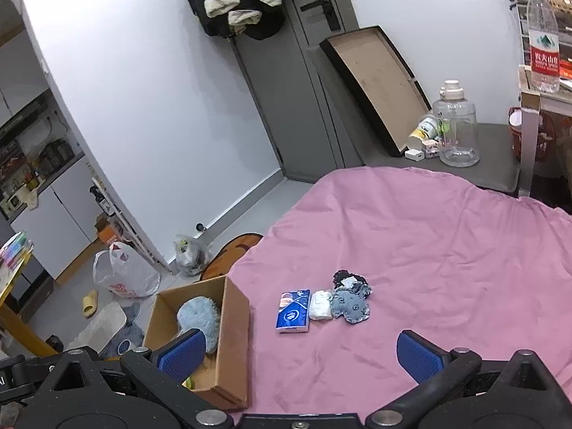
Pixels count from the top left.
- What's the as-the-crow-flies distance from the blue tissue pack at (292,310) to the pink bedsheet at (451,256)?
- Close to 28.5 cm.
